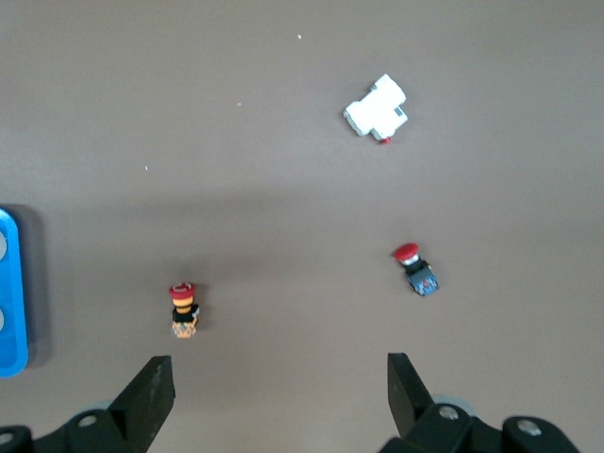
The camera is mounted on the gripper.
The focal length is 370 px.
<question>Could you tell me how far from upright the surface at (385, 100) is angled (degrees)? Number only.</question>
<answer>89</answer>
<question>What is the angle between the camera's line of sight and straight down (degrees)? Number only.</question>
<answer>9</answer>
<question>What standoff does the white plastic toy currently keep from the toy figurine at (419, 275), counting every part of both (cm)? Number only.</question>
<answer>15.7</answer>
